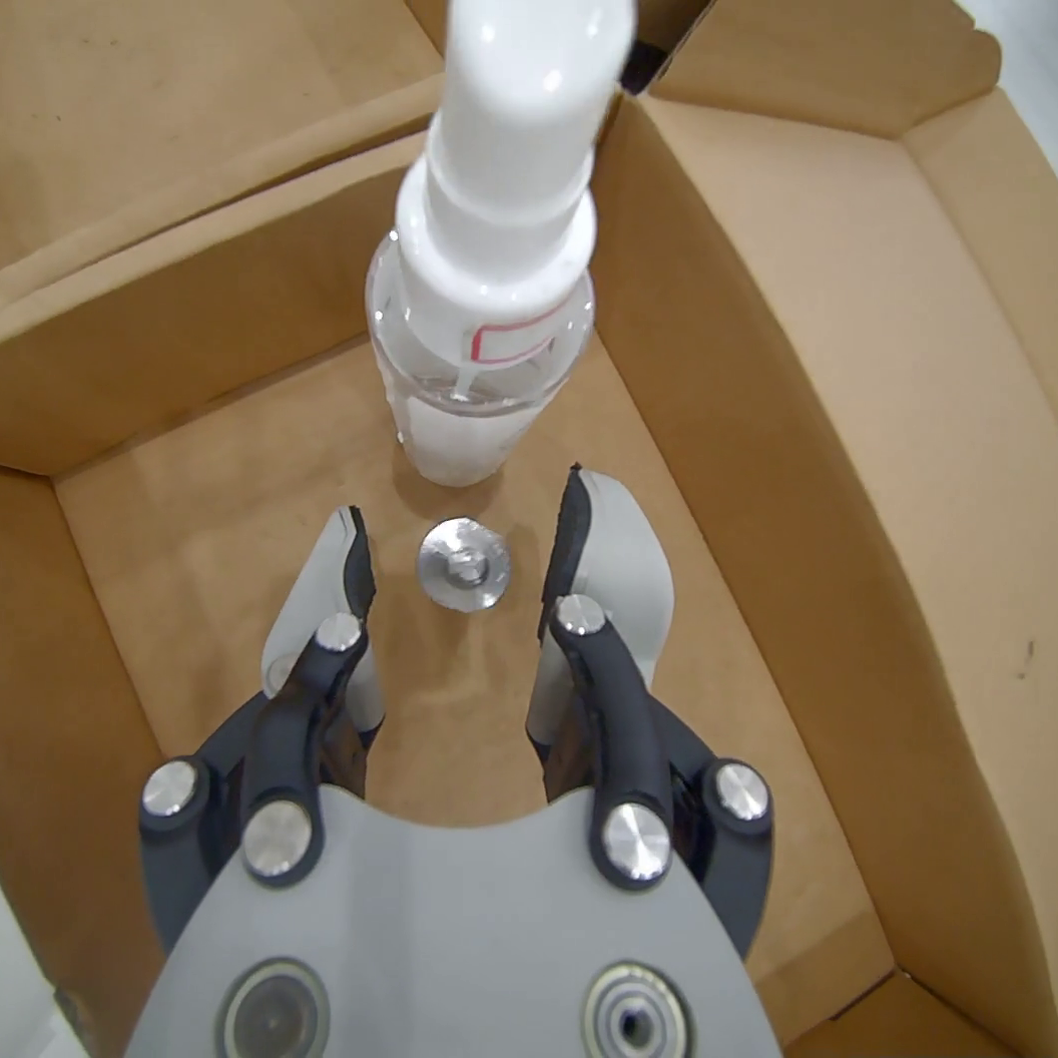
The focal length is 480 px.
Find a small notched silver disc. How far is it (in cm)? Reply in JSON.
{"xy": [461, 567], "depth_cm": 16.4}
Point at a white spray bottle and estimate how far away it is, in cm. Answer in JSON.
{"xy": [479, 288], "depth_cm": 5.9}
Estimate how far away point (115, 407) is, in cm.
14.7
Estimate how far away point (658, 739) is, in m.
0.07
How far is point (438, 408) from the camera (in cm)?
8.6
